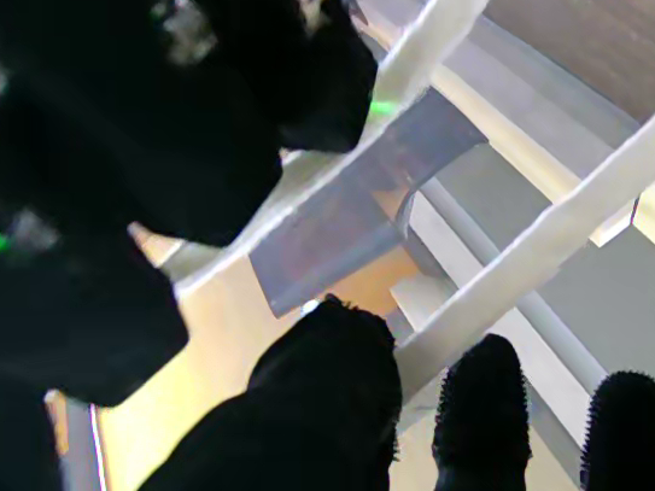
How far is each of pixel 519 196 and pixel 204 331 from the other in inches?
12.39

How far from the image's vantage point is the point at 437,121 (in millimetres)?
597

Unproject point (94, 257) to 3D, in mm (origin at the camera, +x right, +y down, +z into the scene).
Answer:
(-35, 2, 112)

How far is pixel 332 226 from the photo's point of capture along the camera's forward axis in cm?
60.6

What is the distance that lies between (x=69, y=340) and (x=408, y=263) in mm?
429

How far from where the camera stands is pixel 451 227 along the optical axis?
0.524 metres

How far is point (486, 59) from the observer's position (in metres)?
0.599

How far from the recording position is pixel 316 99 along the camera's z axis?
0.121 m

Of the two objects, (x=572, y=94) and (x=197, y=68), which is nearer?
(x=197, y=68)

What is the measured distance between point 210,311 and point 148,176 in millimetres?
547

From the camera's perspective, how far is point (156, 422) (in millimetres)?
611

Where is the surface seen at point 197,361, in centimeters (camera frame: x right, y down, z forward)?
(-11.2, 10.5, 62.2)

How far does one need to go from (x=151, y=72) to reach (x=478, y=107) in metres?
0.497

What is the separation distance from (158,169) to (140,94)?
11 mm

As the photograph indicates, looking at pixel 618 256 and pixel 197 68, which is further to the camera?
pixel 618 256

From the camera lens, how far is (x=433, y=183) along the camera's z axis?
1.833 ft

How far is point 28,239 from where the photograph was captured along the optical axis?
109 mm

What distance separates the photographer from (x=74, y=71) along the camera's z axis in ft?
0.350

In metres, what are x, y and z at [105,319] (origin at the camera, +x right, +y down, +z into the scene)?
(-0.035, 0.012, 0.115)

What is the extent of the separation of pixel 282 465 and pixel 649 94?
422 mm
